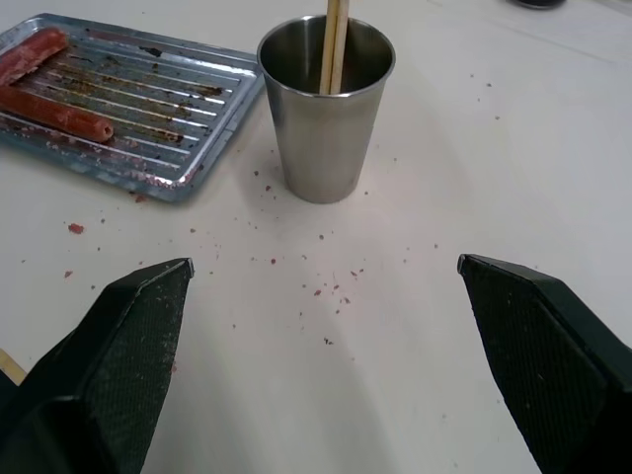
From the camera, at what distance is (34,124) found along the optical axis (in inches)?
11.20

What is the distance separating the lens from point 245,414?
191mm

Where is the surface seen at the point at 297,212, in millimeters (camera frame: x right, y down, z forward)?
(-8, -15, 254)

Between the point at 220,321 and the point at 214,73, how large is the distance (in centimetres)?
20.5

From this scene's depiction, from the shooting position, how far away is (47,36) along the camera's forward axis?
329 millimetres

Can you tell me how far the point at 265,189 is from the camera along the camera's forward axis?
0.263m

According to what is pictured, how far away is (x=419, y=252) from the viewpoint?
0.778 feet

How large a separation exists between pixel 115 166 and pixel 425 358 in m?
0.227

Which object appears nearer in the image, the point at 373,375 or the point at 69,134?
the point at 373,375

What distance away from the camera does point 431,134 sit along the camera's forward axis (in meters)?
0.288

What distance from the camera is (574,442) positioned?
62mm

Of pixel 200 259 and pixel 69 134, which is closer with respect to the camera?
pixel 200 259

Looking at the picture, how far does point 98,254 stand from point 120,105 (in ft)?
0.412

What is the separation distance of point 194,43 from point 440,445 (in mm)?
340

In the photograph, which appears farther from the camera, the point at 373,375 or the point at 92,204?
the point at 92,204

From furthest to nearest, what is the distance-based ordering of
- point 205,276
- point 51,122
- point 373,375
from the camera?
1. point 51,122
2. point 205,276
3. point 373,375

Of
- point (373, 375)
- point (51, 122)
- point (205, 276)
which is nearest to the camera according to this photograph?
point (373, 375)

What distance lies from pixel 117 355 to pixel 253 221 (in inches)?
7.49

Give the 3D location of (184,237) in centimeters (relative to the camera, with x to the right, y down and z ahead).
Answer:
(-7.8, 0.1, 24.6)

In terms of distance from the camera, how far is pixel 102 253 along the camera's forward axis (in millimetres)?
242

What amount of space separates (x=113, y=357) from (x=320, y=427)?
149 mm

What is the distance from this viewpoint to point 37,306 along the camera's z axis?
222 mm

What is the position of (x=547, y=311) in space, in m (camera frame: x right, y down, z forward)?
(0.042, 0.013, 0.069)
